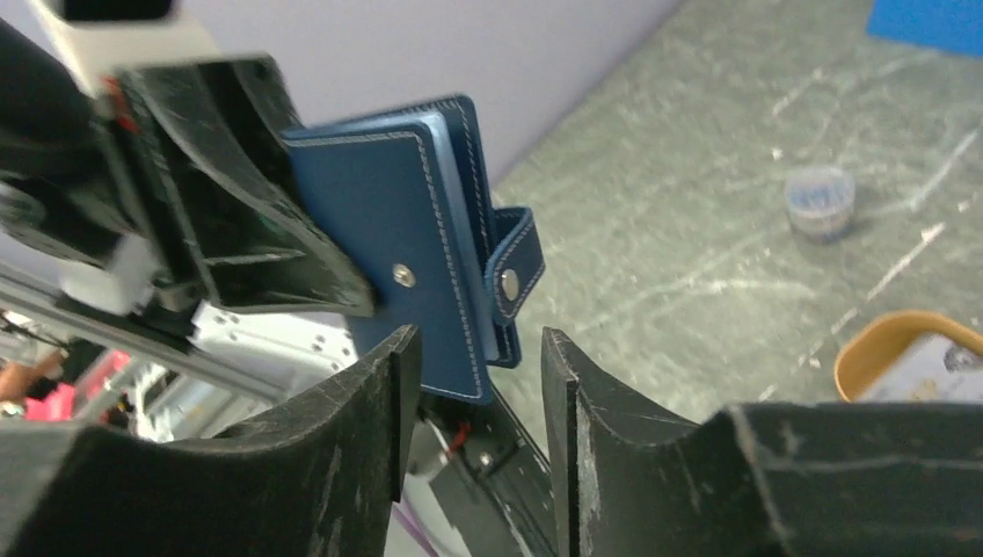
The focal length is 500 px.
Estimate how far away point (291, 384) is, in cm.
82.2
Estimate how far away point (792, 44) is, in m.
0.659
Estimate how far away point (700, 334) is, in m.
0.524
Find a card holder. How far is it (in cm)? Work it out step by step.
Location: (387, 165)
Edges: (383, 113), (487, 401)
Apparent span = √((487 - 383)² + (401 - 113)²) = 306 px
Physical span ≈ 10.6 cm
Distance = focal length × physical span / apparent span = 500 × 10.6 / 306 = 17.3 cm
